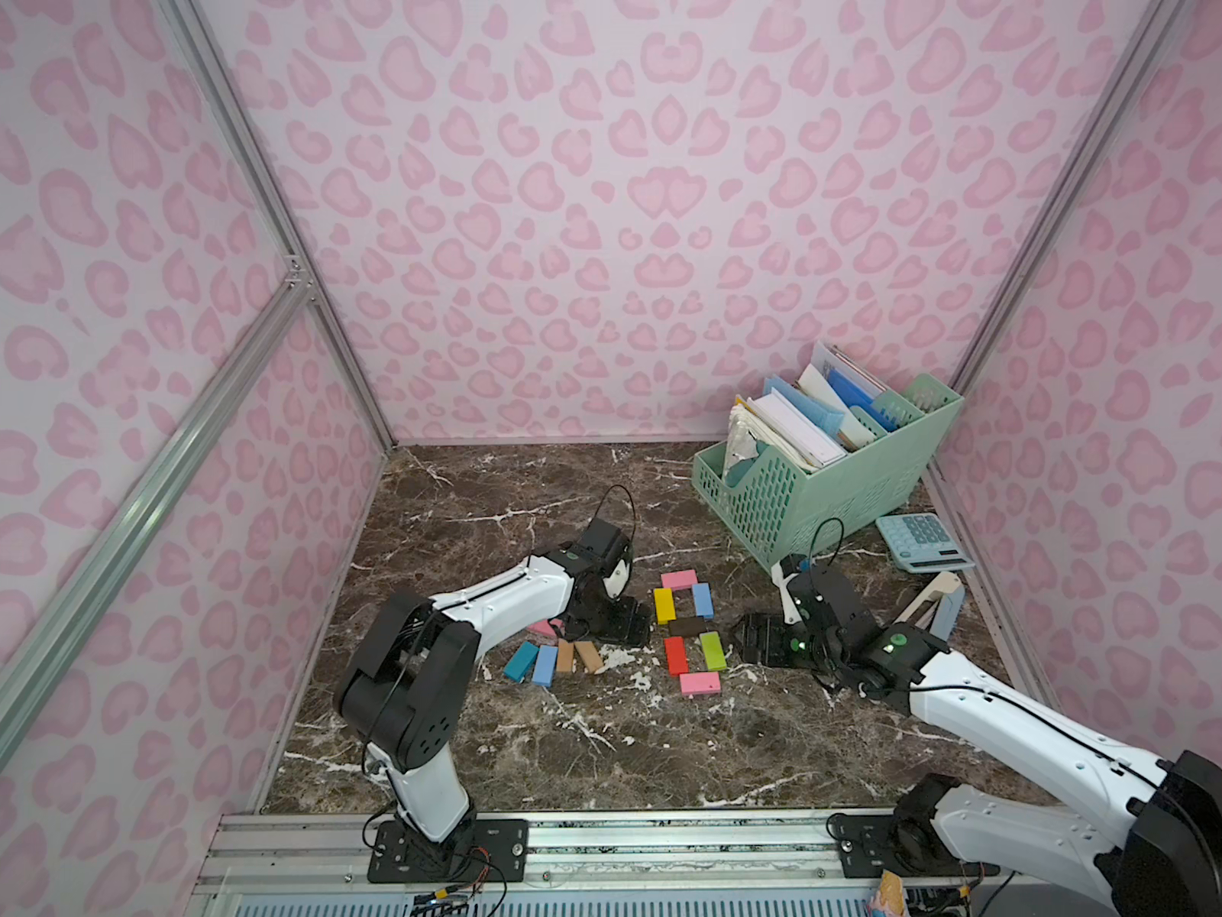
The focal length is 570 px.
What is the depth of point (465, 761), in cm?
83.1
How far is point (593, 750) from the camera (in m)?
0.835
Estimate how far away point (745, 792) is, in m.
0.798
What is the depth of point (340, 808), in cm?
79.1
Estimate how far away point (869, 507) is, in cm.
102.5
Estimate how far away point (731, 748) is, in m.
0.836
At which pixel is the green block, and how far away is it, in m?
(716, 659), 0.908 m
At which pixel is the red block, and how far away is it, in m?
(676, 647), 0.927 m
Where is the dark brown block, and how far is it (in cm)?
(680, 626), 95.9 cm
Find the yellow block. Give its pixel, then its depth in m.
(667, 607), 0.973 m
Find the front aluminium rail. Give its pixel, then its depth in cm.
(271, 864), 74.8 cm
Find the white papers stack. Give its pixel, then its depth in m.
(758, 419), 0.898 m
